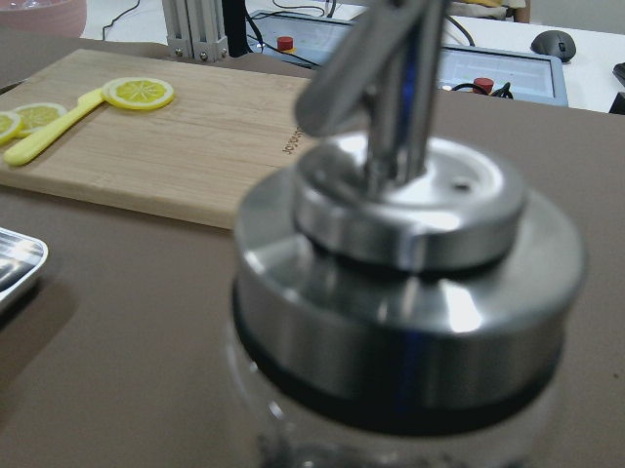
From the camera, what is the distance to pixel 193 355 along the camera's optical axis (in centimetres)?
24.4

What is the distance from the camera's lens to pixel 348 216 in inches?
7.71

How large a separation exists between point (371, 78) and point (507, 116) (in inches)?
13.73

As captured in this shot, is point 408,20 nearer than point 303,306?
Yes

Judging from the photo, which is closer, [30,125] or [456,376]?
[456,376]

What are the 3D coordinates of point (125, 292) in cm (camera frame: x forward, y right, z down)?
(27.6, -11.5, 3.7)

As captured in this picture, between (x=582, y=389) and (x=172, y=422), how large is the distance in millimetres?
209

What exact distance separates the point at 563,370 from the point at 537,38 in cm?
86.0

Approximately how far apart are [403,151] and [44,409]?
0.210 metres

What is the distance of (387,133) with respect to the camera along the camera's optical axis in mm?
189

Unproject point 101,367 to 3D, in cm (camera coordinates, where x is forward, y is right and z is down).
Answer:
(23.7, -11.2, 7.1)

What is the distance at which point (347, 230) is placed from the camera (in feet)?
0.645

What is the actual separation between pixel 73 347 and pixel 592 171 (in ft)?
1.365

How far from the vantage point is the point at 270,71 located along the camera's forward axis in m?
0.516

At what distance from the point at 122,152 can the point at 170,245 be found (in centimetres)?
10.9

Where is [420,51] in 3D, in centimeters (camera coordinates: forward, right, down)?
(16.6, 3.9, -6.7)

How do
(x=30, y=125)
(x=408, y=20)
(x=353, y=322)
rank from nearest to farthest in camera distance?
(x=408, y=20) < (x=353, y=322) < (x=30, y=125)

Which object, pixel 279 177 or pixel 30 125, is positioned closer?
pixel 279 177

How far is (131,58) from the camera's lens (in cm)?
51.7

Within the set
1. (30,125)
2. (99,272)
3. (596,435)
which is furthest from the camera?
(30,125)

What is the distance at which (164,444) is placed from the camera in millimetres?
208

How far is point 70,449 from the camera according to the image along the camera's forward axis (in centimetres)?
20.5

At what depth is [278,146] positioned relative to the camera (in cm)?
37.7
